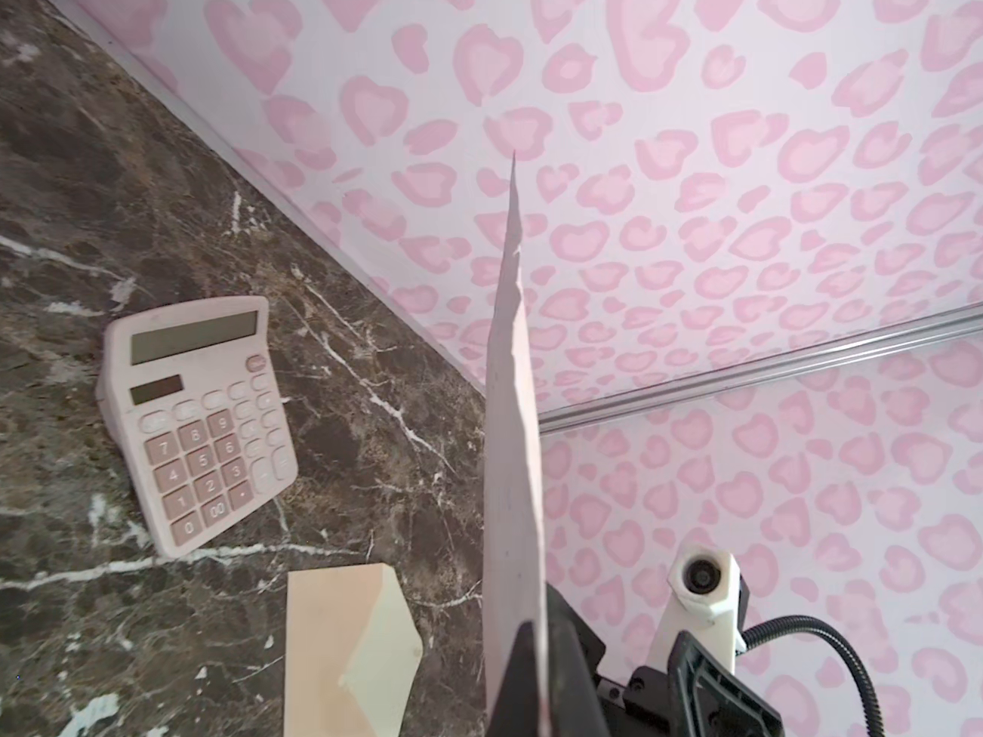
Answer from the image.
Input: What's the grasp width for the calculator?
Output: 115 mm.
Input: What distance separates the calculator from the camera?
Output: 335 mm.
